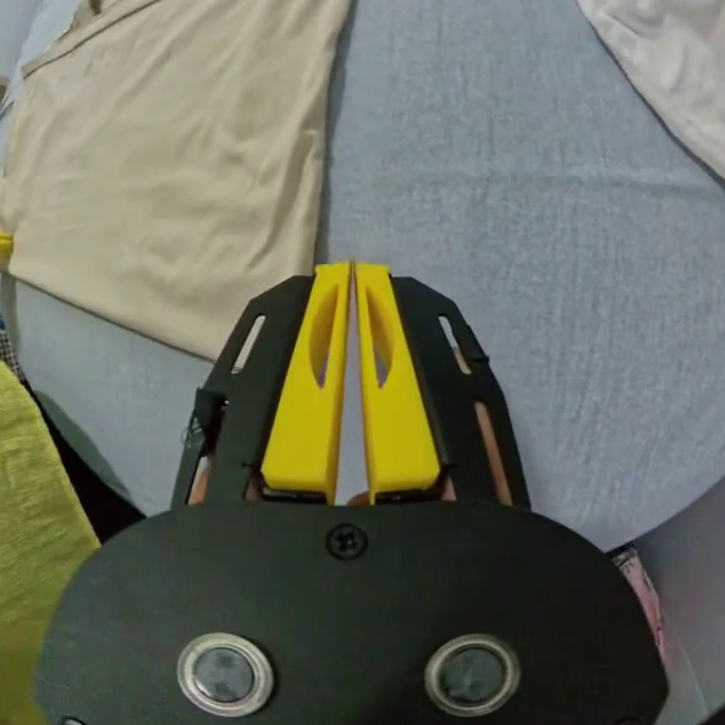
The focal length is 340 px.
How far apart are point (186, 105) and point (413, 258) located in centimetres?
30.4

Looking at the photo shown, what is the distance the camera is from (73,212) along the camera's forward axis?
35.6 centimetres

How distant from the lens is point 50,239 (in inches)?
15.11

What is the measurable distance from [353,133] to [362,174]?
0.128 feet

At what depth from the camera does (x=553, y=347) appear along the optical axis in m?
0.250

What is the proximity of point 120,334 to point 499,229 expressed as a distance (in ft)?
1.447

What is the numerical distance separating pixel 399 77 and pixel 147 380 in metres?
0.426

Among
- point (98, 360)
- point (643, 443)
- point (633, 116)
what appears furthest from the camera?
point (98, 360)

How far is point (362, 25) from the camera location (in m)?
0.217

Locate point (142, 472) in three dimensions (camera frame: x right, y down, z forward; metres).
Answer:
(-0.298, 0.166, 0.414)

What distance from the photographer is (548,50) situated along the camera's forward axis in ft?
0.606

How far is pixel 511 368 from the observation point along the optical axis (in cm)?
26.2

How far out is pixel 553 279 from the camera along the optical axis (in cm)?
23.7

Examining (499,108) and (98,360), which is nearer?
(499,108)

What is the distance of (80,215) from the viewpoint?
0.352m

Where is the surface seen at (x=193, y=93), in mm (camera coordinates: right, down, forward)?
(-189, -282, 267)

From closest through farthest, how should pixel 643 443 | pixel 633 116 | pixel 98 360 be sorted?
pixel 633 116 < pixel 643 443 < pixel 98 360

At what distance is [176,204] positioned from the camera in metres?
0.298

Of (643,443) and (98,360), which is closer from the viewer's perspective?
(643,443)

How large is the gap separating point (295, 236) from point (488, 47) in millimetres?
242

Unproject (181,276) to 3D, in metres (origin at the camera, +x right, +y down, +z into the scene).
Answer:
(-0.184, -0.080, 0.311)

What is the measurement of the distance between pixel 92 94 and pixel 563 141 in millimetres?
637
